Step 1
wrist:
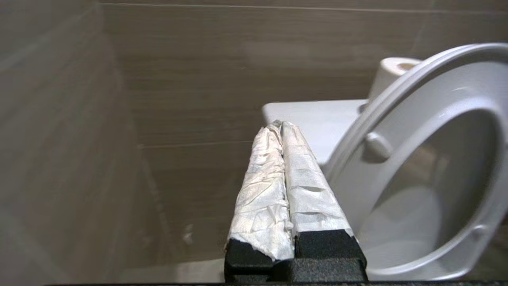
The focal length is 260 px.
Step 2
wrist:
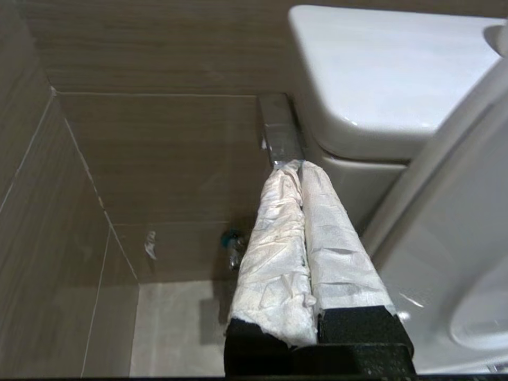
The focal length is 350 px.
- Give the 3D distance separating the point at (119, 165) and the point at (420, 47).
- 471 millimeters
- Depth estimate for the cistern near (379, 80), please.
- 236 millimeters
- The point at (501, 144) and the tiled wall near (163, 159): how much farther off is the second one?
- 409 millimeters
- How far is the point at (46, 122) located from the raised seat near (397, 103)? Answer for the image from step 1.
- 415 millimeters
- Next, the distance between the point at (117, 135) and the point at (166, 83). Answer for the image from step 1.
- 144 millimeters
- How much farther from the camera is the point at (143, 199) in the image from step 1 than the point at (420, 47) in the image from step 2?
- 363 millimeters
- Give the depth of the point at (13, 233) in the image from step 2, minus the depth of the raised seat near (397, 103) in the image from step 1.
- 89 millimeters
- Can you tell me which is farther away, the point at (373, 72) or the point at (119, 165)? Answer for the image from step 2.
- the point at (119, 165)
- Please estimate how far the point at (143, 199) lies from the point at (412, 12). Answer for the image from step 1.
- 754 millimeters
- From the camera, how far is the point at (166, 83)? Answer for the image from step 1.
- 544 millimeters
